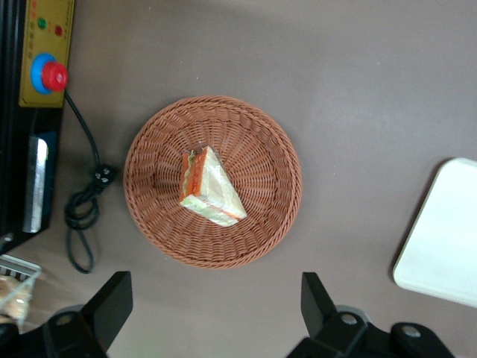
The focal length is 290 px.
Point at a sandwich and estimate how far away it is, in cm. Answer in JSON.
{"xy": [209, 194], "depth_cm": 40.9}
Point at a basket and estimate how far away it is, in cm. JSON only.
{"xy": [257, 153], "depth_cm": 49.8}
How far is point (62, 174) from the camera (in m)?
0.53
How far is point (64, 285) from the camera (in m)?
0.59
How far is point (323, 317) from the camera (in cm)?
11.1
